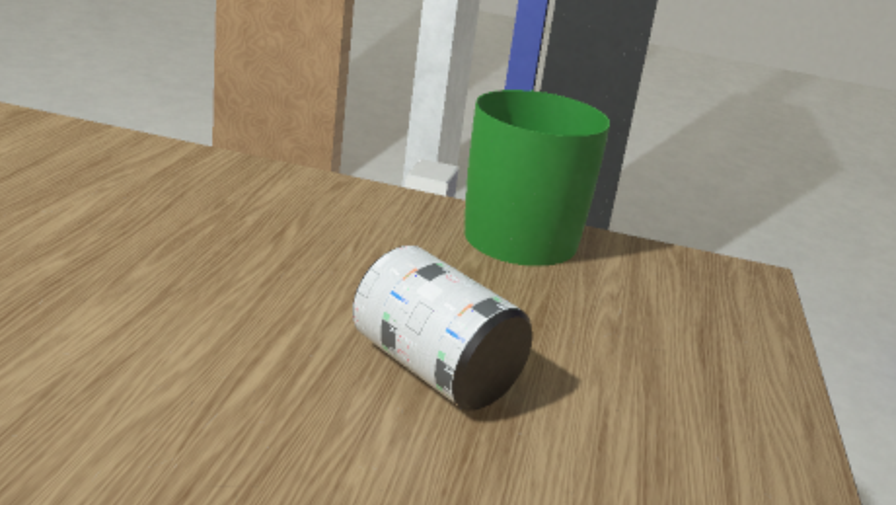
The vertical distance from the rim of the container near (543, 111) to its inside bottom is 12.3 cm.
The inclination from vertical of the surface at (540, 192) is 2°.
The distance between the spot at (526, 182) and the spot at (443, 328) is 21.7 cm.
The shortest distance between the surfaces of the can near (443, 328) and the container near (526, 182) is 12.4 cm.
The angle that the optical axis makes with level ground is 28°.
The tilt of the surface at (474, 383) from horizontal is 90°.
